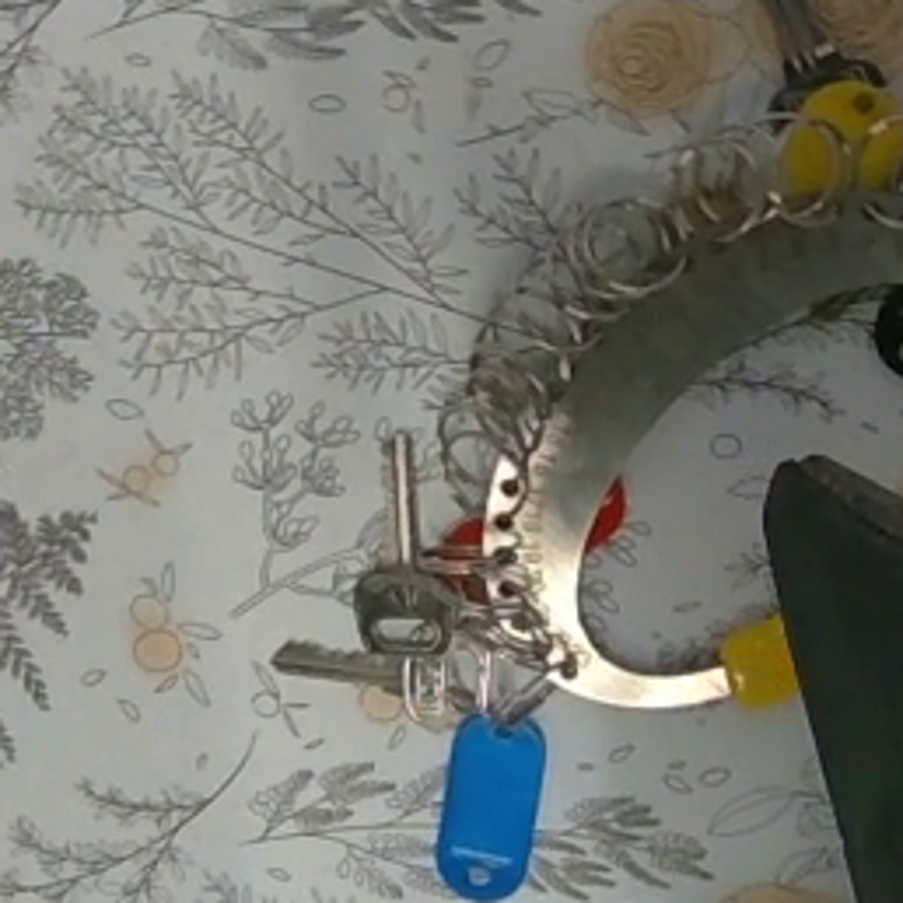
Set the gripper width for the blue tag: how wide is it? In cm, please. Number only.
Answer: 2.2
